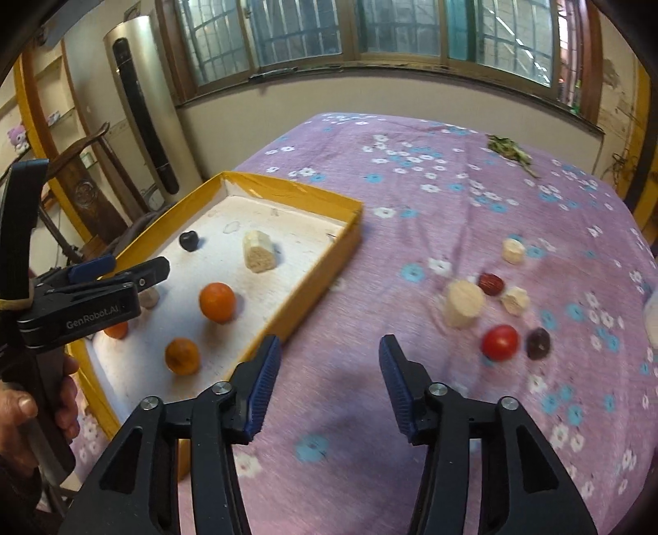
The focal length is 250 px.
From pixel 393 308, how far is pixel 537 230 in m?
0.241

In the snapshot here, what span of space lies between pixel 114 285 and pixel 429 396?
0.545 feet

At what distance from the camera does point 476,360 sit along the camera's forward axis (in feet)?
0.542

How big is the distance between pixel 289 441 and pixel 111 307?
14.3 centimetres

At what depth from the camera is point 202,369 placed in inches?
7.36

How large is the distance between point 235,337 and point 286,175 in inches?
11.08

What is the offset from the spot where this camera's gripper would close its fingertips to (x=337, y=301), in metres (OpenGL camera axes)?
(0.008, 0.013, -0.092)

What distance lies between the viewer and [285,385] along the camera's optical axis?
0.176 m

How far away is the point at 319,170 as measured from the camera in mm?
382

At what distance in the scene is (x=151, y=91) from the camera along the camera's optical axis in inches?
40.21

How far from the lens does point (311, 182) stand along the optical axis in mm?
361

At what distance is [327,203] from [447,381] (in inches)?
8.33

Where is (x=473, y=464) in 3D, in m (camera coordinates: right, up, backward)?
(0.102, -0.131, -0.115)

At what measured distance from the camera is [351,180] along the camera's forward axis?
0.352 m

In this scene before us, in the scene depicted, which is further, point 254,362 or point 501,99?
point 501,99

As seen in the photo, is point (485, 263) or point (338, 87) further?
point (338, 87)

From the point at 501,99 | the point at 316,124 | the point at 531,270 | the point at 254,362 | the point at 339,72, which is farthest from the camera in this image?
the point at 339,72

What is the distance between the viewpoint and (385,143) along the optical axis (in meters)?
0.427

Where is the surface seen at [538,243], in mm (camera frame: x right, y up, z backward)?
(261, 38, -228)

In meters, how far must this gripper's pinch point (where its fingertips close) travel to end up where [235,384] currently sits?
0.058

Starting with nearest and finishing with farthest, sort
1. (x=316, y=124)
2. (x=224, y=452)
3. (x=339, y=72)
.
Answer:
(x=224, y=452), (x=316, y=124), (x=339, y=72)

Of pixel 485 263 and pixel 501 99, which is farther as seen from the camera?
pixel 501 99

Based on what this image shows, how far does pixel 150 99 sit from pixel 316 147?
1.579m

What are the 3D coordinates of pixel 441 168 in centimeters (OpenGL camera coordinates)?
(18.7, 17.3, -35.7)

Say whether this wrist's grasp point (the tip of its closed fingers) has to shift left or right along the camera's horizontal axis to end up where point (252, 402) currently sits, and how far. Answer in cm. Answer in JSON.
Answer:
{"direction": "left", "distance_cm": 2.6}

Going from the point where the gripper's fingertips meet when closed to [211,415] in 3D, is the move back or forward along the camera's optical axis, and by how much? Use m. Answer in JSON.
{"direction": "back", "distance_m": 0.066}

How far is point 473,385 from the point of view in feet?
0.501
